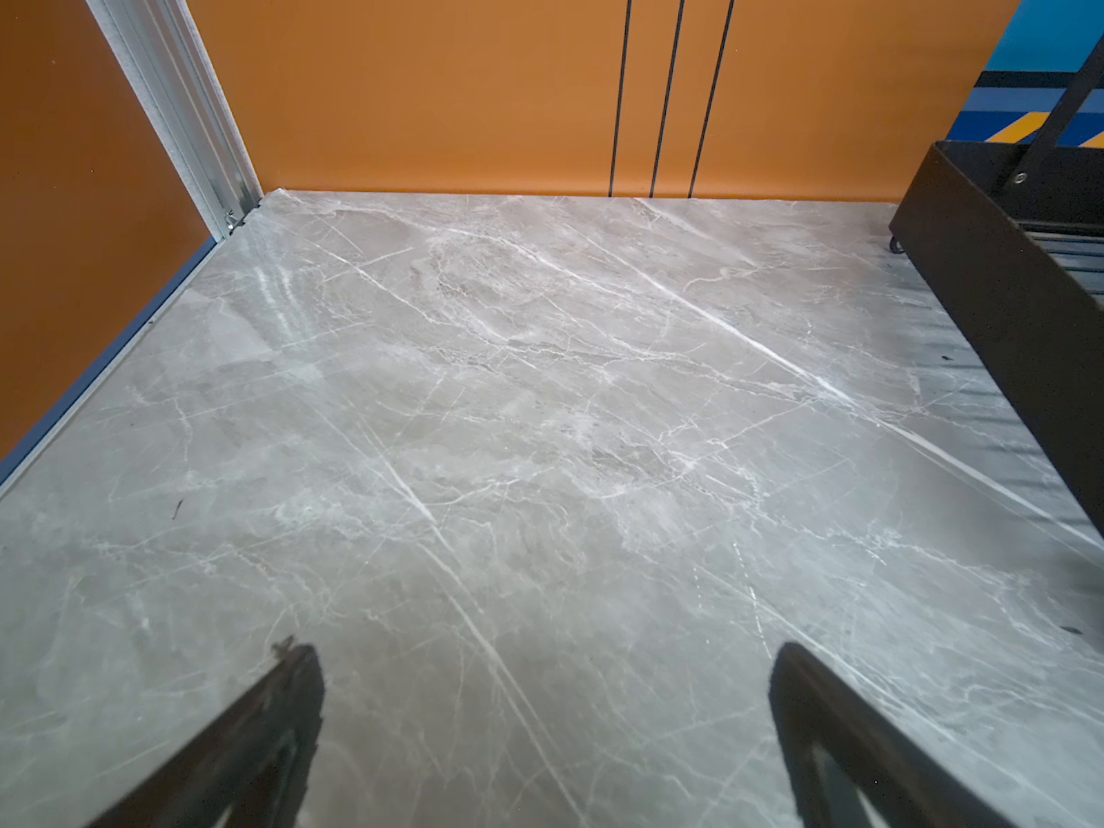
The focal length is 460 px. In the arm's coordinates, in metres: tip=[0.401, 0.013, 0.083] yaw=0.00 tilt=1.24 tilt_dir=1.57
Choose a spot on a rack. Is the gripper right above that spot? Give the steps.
Rack: at (1032, 199)
Spot straight below the gripper: (542, 750)
Error right in the image: about 0.321 m
Error up in the image: about 0.270 m
Image right, in the arm's axes = (cos(yaw), sin(yaw)) = (cos(0.00), sin(0.00)) = (1.000, 0.000)
Image up, in the arm's axes = (-sin(yaw), cos(yaw)) = (0.000, 1.000)
Move = error right * image right + error up * image up = 0.321 * (1.000, 0.000) + 0.270 * (0.000, 1.000) = (0.321, 0.270) m
Target = tip + move = (0.401, 0.013) + (0.321, 0.270) = (0.722, 0.283) m
Distance to move = sqrt(0.321^2 + 0.270^2) = 0.419 m
Lined up (within 0.02 m)? 0.419 >= 0.02, so no
